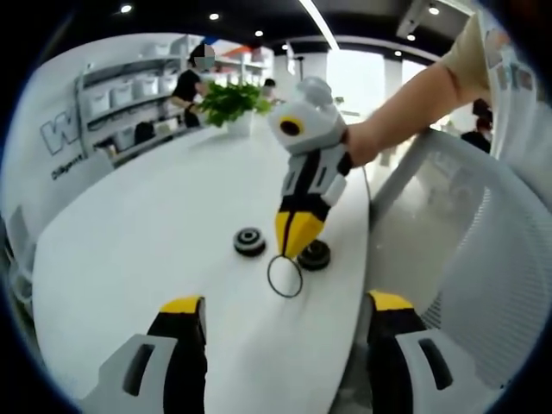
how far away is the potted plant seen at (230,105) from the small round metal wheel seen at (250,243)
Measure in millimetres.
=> Around 744 millimetres, point to point.
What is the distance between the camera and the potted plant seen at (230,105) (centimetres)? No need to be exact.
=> 72 centimetres, roughly.
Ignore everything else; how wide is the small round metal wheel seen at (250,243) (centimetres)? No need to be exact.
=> That'd be about 4 centimetres.
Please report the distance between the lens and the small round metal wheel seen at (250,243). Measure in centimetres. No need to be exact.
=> The camera is 23 centimetres from the small round metal wheel seen at (250,243).
